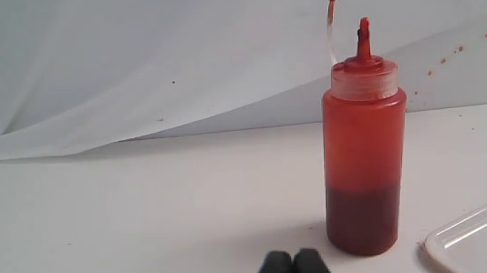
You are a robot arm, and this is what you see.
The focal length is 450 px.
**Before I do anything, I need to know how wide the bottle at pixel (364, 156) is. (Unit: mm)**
About 65 millimeters across.

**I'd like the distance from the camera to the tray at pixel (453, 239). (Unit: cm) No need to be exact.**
The tray at pixel (453, 239) sits about 42 centimeters away.

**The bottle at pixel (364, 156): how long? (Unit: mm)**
200 millimeters or so.

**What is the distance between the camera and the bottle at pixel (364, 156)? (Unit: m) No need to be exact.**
It's 0.36 meters away.

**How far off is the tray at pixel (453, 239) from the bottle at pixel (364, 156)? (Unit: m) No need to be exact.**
roughly 0.13 meters

